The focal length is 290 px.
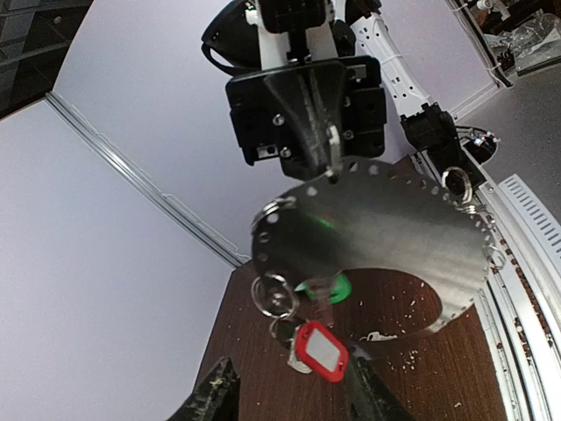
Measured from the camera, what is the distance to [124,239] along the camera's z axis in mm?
777

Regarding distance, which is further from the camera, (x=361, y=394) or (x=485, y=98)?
(x=485, y=98)

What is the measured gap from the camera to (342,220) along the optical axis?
0.116 metres

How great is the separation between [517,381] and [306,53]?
1.203 ft

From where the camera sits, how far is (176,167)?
87.5 cm

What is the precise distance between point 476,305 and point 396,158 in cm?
48.8

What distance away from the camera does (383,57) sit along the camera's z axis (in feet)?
1.434

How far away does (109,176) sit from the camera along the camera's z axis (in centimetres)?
83.7

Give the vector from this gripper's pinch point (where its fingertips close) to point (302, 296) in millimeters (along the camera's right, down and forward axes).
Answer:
(5, -19, 34)

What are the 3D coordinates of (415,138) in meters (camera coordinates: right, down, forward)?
(0.221, -0.142, 0.472)

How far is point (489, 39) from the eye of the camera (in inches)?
28.85

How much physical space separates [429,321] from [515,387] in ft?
0.526

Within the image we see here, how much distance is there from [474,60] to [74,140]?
120.3 cm

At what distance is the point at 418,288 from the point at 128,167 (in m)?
0.914

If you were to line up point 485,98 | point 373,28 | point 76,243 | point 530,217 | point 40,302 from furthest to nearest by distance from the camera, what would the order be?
point 76,243, point 485,98, point 40,302, point 373,28, point 530,217

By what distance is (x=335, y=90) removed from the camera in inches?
5.43

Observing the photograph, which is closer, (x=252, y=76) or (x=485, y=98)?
(x=252, y=76)

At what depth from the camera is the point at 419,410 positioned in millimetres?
282

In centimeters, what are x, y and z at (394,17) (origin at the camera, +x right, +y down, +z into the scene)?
(24.2, -46.6, 54.2)

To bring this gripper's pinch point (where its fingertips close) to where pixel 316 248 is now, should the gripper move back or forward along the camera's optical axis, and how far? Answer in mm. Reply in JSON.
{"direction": "forward", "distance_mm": 27}

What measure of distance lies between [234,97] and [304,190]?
8.9 centimetres

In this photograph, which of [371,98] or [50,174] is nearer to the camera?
[371,98]

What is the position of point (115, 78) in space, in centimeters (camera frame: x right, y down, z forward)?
(-51.5, -41.7, 70.2)

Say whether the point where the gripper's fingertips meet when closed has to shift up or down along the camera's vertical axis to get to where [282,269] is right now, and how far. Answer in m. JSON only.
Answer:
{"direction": "up", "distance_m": 0.031}

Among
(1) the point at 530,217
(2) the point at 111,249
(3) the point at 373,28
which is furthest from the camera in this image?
(2) the point at 111,249

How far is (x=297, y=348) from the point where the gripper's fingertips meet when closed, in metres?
0.029

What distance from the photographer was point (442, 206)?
10.8cm
